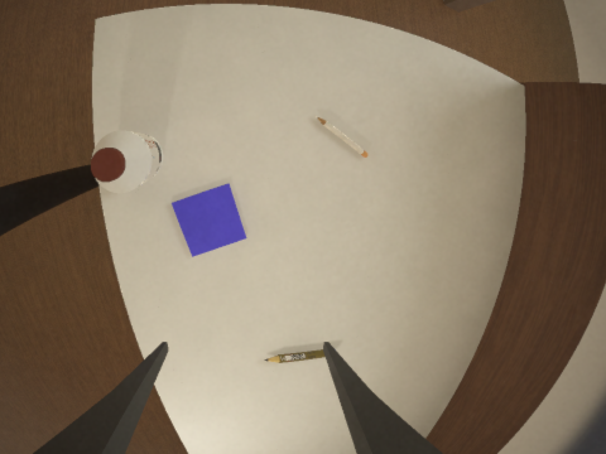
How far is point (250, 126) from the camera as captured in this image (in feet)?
1.14

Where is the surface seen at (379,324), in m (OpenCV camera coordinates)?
(0.164, 0.203, 0.543)

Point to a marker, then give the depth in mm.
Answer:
(297,356), 475 mm

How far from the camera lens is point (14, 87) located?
0.56m

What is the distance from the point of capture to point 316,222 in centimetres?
42.1

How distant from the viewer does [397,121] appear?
42.2 cm

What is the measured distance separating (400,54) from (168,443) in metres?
2.29

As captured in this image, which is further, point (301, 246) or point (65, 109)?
point (65, 109)

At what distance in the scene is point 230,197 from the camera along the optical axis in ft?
1.18

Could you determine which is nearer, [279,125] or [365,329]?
[279,125]

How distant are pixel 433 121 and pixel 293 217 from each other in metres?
0.32

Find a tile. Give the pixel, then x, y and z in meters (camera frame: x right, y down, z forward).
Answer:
[210,220], at (-0.126, -0.010, 0.360)

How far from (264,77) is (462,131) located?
40.7 centimetres

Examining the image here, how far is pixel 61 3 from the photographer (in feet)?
1.73

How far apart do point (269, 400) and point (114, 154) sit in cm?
55.3

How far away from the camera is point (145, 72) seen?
0.28m

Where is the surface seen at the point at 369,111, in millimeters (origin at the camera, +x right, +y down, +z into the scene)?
(107, -179, 400)

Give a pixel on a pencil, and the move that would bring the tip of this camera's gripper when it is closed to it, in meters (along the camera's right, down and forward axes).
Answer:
(342, 136), offset (0.092, -0.201, 0.242)

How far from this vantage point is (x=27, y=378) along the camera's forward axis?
864 mm

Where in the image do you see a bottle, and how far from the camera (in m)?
[130, 163], 0.210 m

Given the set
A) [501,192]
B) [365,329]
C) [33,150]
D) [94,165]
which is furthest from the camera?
[33,150]
